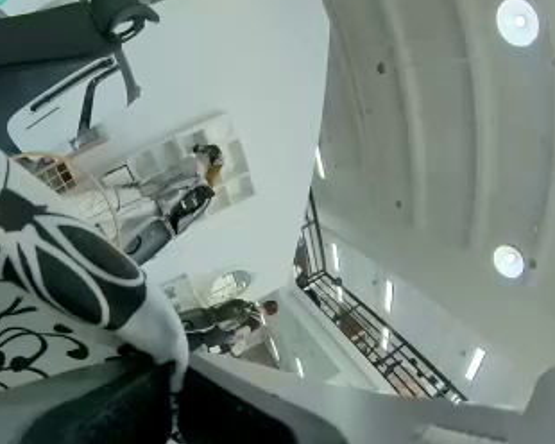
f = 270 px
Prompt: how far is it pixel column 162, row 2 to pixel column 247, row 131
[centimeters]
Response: 159.7 cm

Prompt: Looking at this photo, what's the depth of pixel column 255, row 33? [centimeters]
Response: 262.8 cm

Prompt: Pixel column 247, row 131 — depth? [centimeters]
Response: 288.7 cm

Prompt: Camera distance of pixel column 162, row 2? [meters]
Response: 2.057 m

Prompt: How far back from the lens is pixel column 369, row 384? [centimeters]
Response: 399.2 cm

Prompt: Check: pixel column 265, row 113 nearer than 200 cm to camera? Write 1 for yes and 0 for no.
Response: 0

